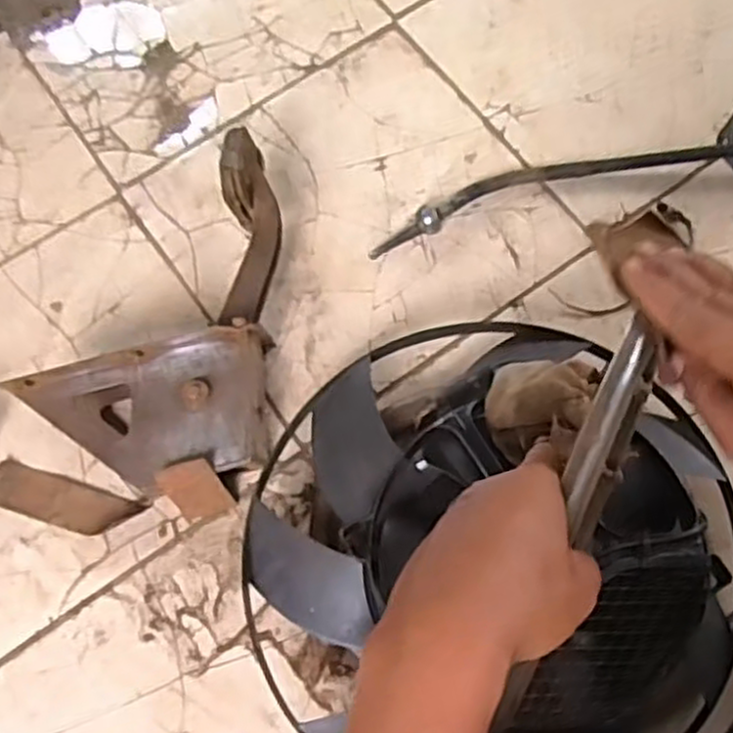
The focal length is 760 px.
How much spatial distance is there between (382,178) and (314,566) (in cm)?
46.1

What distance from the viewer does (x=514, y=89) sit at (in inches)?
36.89

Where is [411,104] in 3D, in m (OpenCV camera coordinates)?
(0.061, -0.308, 0.951)

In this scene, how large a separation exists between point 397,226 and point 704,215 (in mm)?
352

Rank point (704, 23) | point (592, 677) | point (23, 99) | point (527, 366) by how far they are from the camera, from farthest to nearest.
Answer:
point (23, 99), point (704, 23), point (527, 366), point (592, 677)

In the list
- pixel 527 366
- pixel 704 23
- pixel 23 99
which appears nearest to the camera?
pixel 527 366

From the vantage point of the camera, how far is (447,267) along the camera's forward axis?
87.4 centimetres

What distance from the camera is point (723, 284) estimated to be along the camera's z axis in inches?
14.19

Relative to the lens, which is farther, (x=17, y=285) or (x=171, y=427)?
(x=17, y=285)

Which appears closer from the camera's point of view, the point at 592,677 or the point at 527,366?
the point at 592,677

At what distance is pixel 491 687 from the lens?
0.25 meters

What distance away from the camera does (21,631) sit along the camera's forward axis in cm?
79.1

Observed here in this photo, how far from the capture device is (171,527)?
80.8cm

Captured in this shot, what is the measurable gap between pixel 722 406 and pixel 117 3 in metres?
0.97

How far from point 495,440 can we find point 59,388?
0.42 m

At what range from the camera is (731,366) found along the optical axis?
0.32m

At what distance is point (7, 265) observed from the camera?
37.41 inches

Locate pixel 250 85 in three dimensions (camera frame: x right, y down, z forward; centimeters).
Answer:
(-12.9, -33.1, 99.4)

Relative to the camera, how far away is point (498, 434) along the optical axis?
67.7 centimetres

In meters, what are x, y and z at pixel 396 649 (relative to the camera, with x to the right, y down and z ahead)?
(0.011, 0.100, 0.261)

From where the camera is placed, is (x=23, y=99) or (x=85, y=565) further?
(x=23, y=99)

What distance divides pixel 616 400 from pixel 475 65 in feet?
2.40

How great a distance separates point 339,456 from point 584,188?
0.43m
